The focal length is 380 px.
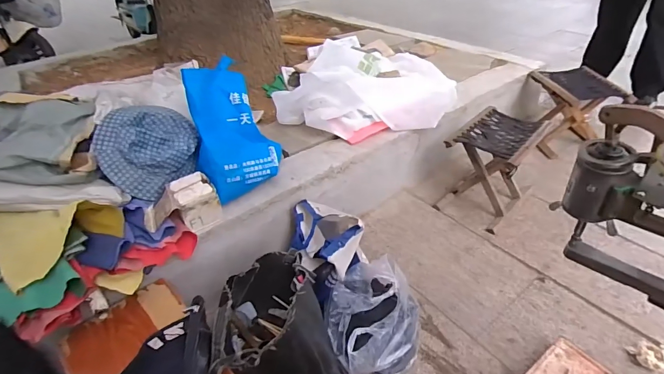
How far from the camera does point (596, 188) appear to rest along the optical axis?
1.574 feet

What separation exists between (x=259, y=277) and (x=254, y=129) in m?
0.42

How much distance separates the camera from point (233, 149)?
3.501ft

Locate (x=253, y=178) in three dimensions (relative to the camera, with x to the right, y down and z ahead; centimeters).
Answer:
(-23.0, -2.4, 110.9)

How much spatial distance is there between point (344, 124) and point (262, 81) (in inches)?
34.53

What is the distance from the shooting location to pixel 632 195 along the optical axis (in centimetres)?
46.3

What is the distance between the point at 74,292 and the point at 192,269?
11.30 inches

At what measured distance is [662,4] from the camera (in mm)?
1624

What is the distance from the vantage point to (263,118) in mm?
1792

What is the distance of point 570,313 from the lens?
40.07 inches

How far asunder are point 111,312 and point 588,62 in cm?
232.6

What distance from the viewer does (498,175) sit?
139.5 centimetres

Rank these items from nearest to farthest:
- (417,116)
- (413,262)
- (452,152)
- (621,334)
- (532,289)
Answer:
(621,334) < (532,289) < (413,262) < (417,116) < (452,152)

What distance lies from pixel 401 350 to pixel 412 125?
30.48 inches

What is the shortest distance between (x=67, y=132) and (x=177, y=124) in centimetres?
33.4

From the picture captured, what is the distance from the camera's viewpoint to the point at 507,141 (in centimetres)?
124.4

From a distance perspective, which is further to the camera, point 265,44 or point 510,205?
point 265,44

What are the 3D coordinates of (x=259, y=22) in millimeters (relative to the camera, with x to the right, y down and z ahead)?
(-356, -812, 1875)

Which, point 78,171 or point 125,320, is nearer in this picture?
point 125,320

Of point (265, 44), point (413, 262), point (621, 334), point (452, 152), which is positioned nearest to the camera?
point (621, 334)

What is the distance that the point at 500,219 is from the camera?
131.4 centimetres

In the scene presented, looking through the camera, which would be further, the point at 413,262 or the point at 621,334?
the point at 413,262

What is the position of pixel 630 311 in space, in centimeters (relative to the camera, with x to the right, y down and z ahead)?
(77.0, 32.1, 97.9)
